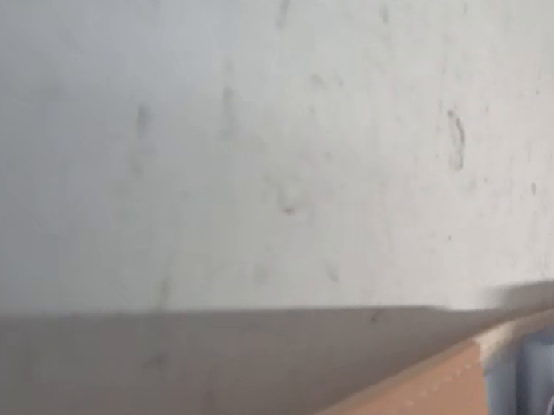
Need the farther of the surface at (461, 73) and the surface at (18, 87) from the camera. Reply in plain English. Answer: The surface at (461, 73) is more distant.
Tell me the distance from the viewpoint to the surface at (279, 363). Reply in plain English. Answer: Estimated at 6.7 cm.
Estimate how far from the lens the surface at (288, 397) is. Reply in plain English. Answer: Depth: 6.8 cm.
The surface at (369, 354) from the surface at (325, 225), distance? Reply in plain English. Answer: ~1.9 cm
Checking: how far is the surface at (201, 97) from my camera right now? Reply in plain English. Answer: 5.9 cm, roughly.
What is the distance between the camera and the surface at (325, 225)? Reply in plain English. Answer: Estimated at 6.7 cm.
